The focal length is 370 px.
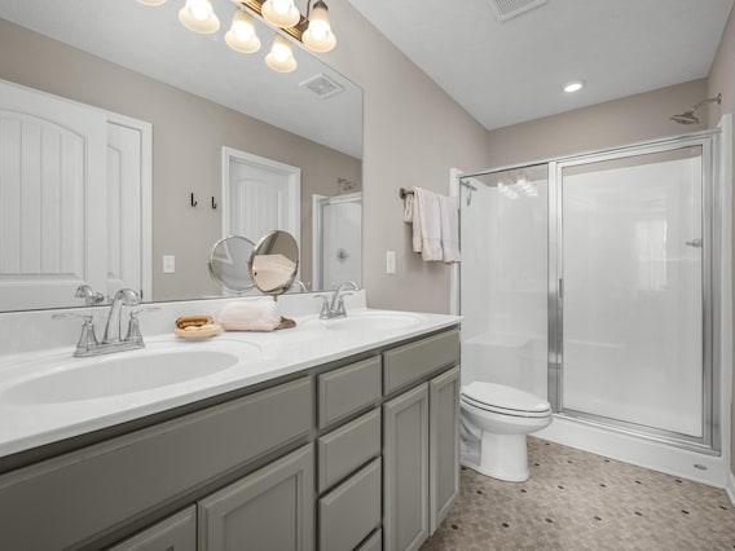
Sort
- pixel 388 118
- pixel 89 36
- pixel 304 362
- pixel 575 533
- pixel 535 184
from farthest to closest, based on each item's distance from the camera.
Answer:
pixel 535 184 > pixel 388 118 > pixel 575 533 > pixel 89 36 > pixel 304 362

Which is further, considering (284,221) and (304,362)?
(284,221)

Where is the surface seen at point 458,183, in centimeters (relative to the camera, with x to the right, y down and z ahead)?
(69, -71, 284)

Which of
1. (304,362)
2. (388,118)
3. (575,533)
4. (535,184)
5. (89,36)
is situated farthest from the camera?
(535,184)

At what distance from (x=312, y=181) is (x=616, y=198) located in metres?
2.03

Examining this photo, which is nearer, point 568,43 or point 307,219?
point 307,219

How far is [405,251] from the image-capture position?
225cm

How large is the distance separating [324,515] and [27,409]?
665 millimetres

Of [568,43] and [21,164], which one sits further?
[568,43]

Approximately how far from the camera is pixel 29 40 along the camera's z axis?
0.88 meters

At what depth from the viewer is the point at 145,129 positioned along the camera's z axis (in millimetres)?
1102

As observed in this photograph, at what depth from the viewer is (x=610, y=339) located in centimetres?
247

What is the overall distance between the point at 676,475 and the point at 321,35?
2.79 m

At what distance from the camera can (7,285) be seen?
855mm

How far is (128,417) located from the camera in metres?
0.53

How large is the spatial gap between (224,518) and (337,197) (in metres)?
1.40

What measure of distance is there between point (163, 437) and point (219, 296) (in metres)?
0.78

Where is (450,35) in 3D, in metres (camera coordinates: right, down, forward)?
(0.46, -1.35, 2.08)

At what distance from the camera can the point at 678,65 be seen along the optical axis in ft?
7.93

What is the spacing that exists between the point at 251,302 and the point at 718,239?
2383 mm

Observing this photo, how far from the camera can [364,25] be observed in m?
1.93

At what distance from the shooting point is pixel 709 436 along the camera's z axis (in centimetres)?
206

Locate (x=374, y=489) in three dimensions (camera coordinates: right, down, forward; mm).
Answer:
(19, 628, 1079)
